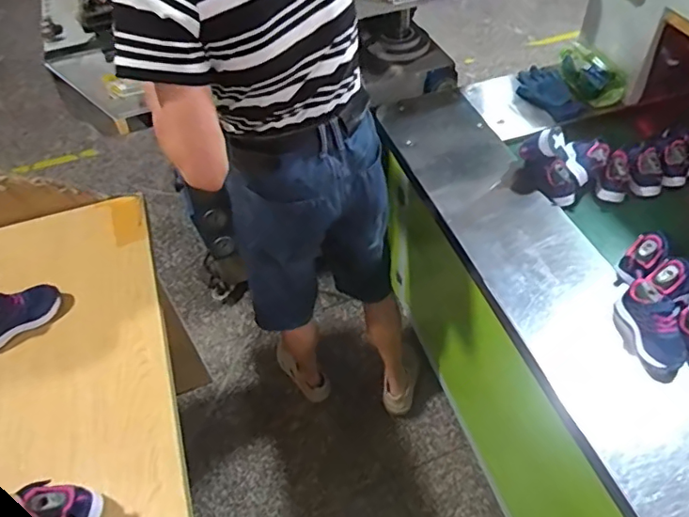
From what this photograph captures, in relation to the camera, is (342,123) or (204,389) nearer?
(342,123)

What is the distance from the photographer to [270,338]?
5.818 feet

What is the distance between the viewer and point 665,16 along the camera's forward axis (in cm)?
115.5

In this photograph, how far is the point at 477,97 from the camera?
1.426 meters

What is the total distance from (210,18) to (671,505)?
2.936 feet

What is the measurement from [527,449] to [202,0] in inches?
52.98

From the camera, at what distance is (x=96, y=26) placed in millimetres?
1096

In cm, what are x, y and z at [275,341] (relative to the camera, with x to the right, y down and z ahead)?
(-22.6, 27.5, 177.1)

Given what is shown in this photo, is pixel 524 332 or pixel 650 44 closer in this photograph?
pixel 524 332

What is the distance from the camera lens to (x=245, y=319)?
184.0cm

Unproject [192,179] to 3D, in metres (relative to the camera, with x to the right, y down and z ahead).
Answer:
(-0.216, -0.113, 0.767)

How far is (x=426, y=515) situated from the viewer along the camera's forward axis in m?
1.365

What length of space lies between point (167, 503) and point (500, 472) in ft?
3.398

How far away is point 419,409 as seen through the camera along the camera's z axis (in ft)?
5.244

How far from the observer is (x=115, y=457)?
77.1cm

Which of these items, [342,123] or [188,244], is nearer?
[342,123]

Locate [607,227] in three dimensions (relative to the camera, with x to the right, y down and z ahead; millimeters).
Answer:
(555, -66, 1093)

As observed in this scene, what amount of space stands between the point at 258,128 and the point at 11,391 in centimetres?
57.1

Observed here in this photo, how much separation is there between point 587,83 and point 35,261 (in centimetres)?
131.6

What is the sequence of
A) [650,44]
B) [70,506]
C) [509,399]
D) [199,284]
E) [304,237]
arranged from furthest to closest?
1. [199,284]
2. [509,399]
3. [650,44]
4. [304,237]
5. [70,506]

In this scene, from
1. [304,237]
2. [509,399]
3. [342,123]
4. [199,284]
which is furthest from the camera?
[199,284]

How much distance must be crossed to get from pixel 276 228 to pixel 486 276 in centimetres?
41.7

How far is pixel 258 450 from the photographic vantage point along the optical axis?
5.067 feet
